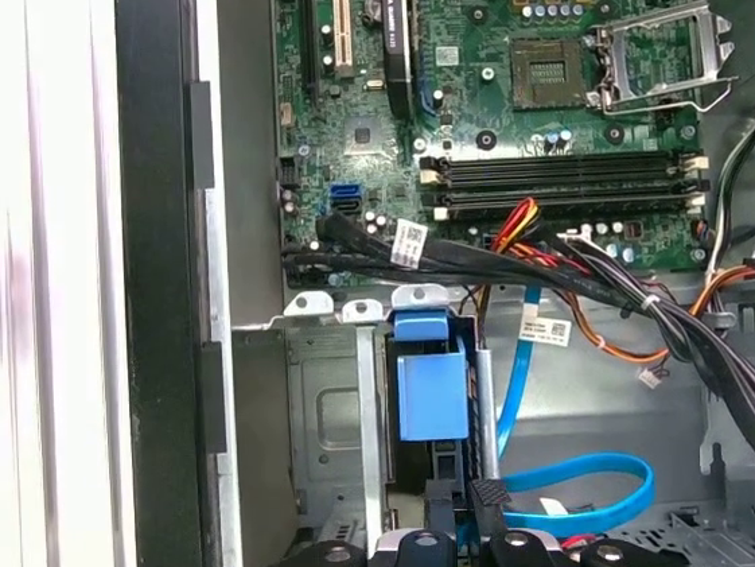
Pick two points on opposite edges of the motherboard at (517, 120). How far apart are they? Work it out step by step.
Real size ≈ 24.2 cm
Edges: (277, 120), (697, 120)
Apparent size = 697 - 277 = 420 px
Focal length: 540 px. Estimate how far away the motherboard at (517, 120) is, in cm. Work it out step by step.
Distance from the camera = focal length × real size / apparent size = 540 × 24.2 / 420 = 31.1 cm
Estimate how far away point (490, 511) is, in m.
0.139
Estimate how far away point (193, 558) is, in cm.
14.5
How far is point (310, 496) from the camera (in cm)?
31.3
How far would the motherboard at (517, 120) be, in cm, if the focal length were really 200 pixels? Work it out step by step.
Distance from the camera = focal length × real size / apparent size = 200 × 24.2 / 420 = 11.5 cm
